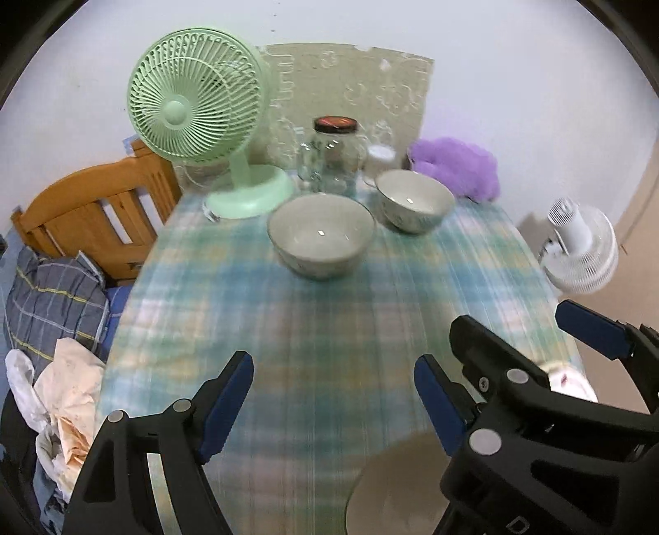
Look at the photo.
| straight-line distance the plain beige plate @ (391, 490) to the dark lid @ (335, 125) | 45.8cm |
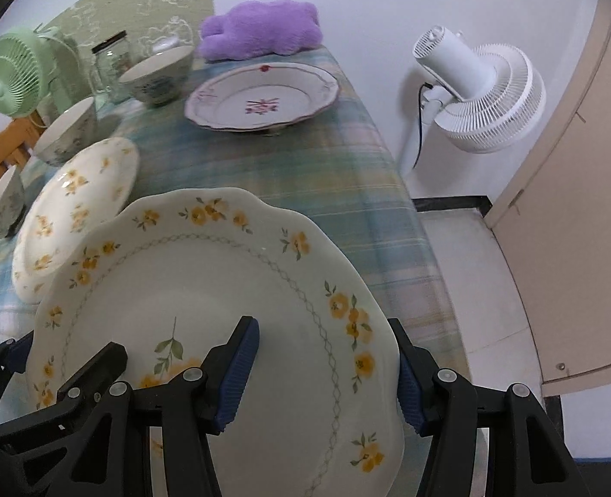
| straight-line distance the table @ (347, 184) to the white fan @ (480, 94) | 41.1cm |
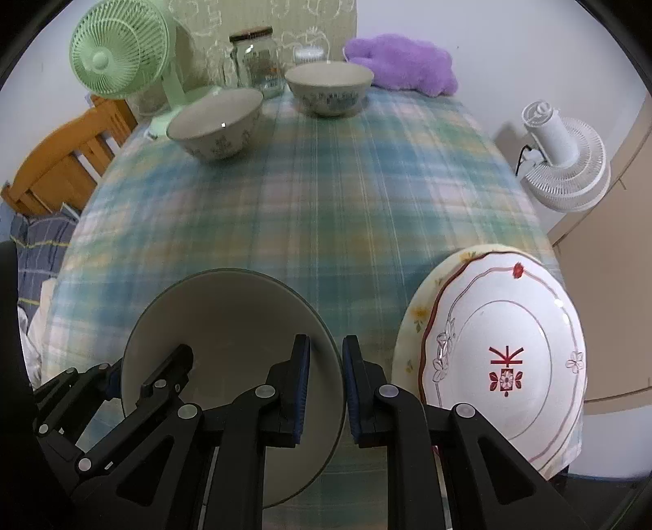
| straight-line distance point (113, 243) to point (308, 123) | 31.3cm |
